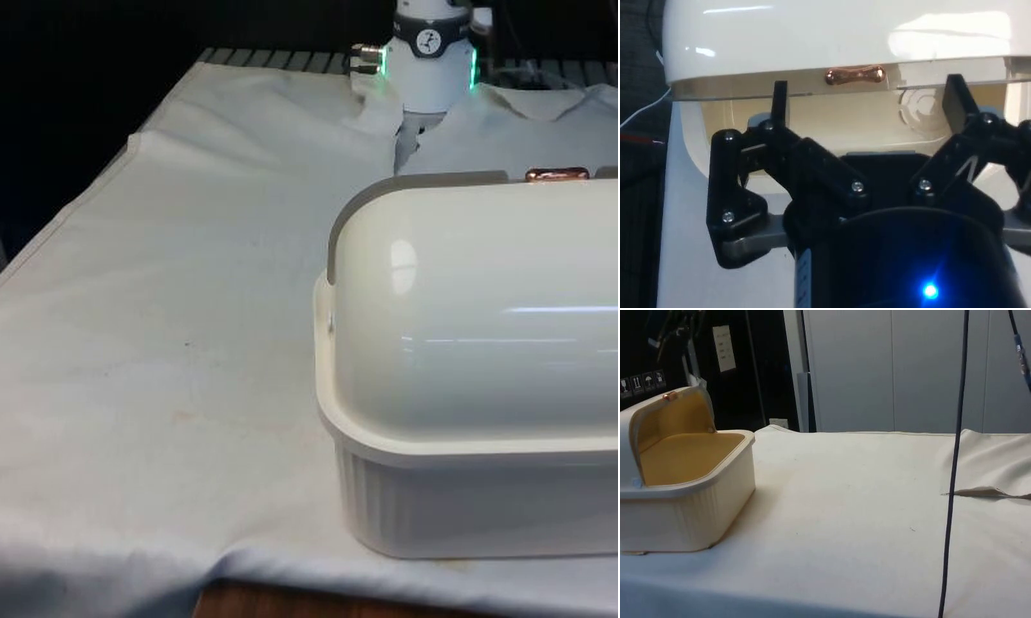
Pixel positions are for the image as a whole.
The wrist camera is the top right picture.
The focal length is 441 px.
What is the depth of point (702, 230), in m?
0.628
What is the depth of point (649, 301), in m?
1.448
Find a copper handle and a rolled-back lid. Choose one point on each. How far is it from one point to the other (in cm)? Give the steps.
Copper handle: at (854, 76), depth ~ 31.8 cm
Rolled-back lid: at (843, 22), depth ~ 31.6 cm
Difference in the image plane ~ 3.8 cm
Depth difference = 31.8 - 31.6 = 0.2 cm
Total distance = sqrt(difference in the image plane**2 + depth difference**2) = sqrt(3.8**2 + 0.2**2) = 3.8 cm
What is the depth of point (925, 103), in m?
0.558
